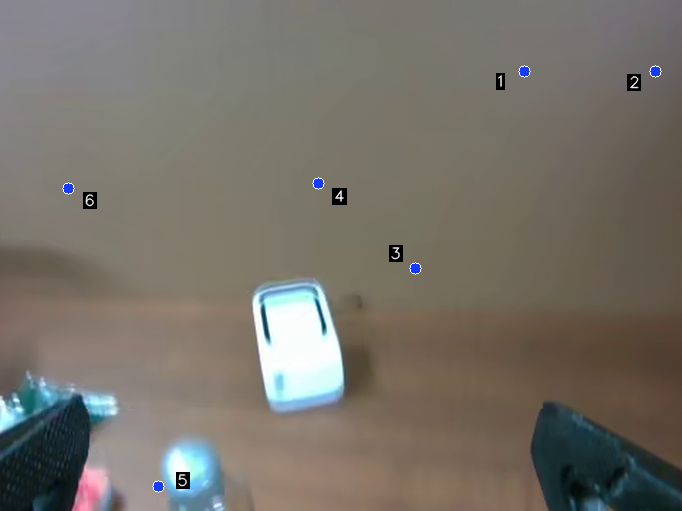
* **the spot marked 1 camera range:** 54.8cm
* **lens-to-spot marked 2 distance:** 52.7cm
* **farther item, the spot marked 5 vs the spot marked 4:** the spot marked 4
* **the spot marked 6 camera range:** 72.1cm
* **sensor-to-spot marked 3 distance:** 67.1cm
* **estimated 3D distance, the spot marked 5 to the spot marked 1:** 59.4cm
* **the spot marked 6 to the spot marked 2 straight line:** 81.9cm
